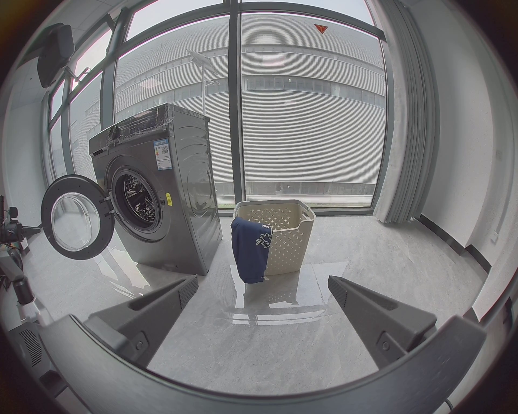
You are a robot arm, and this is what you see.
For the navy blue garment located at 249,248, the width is 15.8 cm.
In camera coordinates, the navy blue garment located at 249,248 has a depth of 54.9 cm.
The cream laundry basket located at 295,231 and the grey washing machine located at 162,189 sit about 58.0 cm from each other.
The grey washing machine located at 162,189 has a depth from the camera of 48.4 cm.
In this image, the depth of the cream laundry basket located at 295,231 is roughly 59.7 cm.
